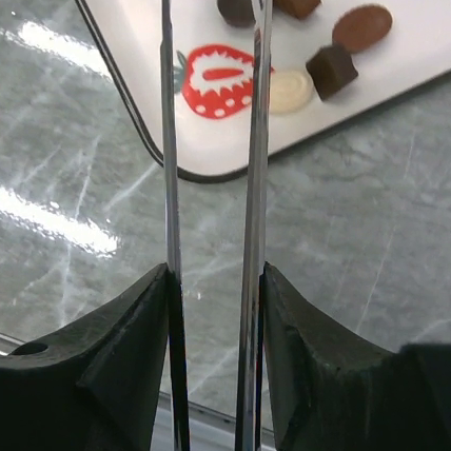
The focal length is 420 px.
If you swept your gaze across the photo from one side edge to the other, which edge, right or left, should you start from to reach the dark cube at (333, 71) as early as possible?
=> right
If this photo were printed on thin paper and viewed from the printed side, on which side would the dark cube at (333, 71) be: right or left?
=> right
